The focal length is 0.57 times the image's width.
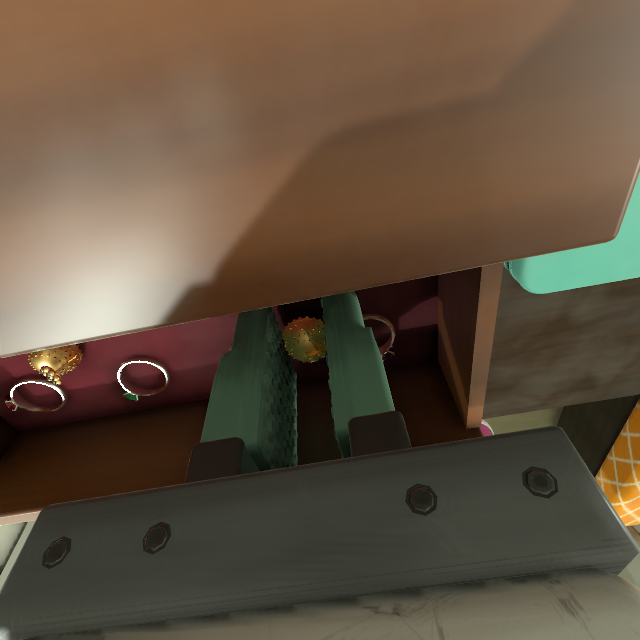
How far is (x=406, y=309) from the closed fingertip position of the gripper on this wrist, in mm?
39

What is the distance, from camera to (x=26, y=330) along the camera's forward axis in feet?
0.241

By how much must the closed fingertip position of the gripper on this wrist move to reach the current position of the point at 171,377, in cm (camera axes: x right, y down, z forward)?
(-5.7, 1.8, 2.4)

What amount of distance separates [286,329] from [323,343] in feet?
0.045

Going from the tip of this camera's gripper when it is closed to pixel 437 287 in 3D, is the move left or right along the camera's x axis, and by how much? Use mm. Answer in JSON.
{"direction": "right", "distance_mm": 46}

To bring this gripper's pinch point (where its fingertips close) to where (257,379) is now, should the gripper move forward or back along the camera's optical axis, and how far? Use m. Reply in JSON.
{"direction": "back", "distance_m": 0.037}

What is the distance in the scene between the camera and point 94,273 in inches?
2.60

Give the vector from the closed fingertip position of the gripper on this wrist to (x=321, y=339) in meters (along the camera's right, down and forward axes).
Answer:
(0.005, 0.001, -0.007)

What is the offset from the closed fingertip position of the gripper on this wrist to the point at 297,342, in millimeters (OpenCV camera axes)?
(-3, 2, -9)

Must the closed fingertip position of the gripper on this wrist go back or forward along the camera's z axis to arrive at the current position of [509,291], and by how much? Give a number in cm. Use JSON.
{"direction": "forward", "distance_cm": 14.6}

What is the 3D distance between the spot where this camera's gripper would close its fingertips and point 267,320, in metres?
0.023

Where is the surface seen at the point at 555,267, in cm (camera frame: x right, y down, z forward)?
(12.9, -2.9, 20.5)

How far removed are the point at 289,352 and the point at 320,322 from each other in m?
0.015

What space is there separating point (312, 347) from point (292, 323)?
0.036 feet

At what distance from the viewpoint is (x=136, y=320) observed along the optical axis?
0.073m

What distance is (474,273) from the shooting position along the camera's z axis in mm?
94

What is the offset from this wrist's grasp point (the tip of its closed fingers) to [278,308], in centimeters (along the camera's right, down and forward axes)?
(-1.1, -1.0, 0.4)

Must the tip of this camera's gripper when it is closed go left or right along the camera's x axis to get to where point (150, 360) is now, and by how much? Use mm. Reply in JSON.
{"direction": "left", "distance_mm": 62}

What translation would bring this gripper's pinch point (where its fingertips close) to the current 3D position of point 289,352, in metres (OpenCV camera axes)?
(-0.006, 0.005, -0.003)

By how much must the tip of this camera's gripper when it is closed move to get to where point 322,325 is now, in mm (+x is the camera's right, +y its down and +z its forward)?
(5, -4, -5)
